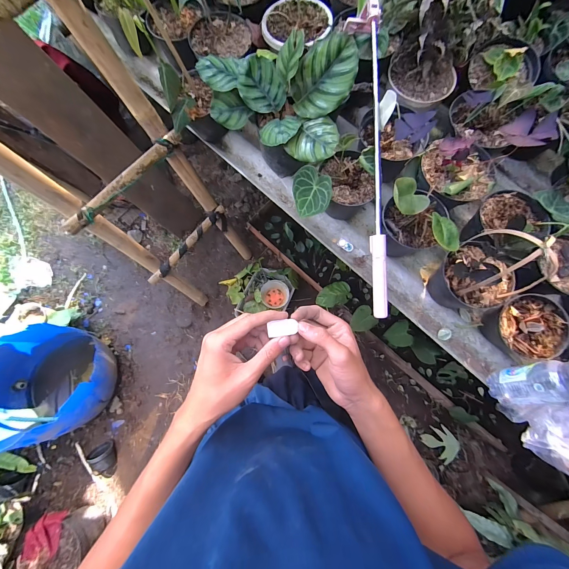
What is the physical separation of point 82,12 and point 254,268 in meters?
1.024

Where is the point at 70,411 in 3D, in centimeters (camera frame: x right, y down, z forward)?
(-92.9, 55.3, 116.8)

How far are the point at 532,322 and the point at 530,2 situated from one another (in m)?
0.722

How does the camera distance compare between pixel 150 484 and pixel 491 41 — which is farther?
pixel 491 41

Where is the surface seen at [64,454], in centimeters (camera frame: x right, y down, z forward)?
(-114.4, 88.6, 140.2)

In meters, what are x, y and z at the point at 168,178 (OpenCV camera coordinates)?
(-0.574, -0.523, 1.327)

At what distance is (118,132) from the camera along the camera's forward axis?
102.2cm

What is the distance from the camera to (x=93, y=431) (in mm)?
1403

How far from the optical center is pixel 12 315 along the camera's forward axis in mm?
1409

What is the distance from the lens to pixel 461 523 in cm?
32.2

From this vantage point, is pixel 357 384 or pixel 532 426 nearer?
pixel 357 384

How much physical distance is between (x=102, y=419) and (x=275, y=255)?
49.83 inches

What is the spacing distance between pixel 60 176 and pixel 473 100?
5.407 feet

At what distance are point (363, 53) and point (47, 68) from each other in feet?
3.061

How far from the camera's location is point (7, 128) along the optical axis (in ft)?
3.436

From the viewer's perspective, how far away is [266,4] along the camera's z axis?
0.654 m

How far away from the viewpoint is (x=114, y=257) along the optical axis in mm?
1639

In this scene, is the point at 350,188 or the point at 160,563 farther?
the point at 350,188

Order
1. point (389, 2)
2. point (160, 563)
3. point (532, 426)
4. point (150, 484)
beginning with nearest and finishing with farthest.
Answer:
point (160, 563) → point (150, 484) → point (532, 426) → point (389, 2)

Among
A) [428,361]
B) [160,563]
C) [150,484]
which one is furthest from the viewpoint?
[428,361]

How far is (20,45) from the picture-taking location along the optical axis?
0.751 m

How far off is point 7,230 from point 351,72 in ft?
7.754

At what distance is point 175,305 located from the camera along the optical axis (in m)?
1.512
